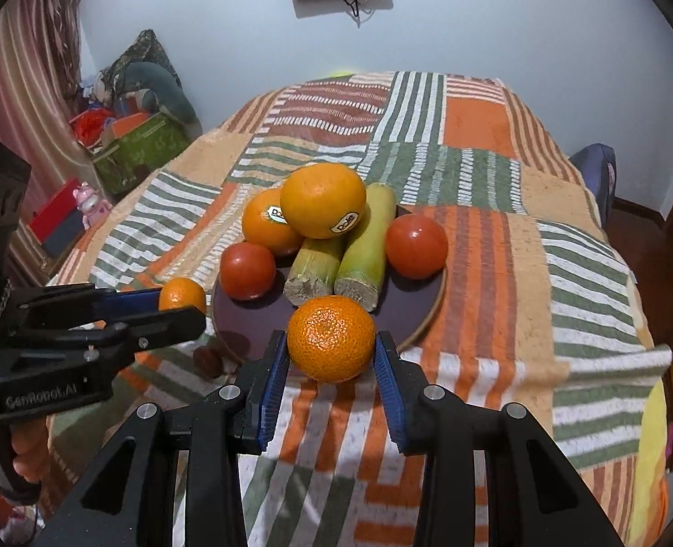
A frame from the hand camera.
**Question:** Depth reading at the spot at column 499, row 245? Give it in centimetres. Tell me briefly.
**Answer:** About 22.2 centimetres from the camera.

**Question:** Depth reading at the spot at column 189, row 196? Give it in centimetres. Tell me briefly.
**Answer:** About 37.2 centimetres from the camera.

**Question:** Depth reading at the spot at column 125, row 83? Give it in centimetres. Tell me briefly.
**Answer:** About 93.0 centimetres from the camera.

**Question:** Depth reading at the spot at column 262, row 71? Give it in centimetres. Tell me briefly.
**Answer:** About 106.1 centimetres from the camera.

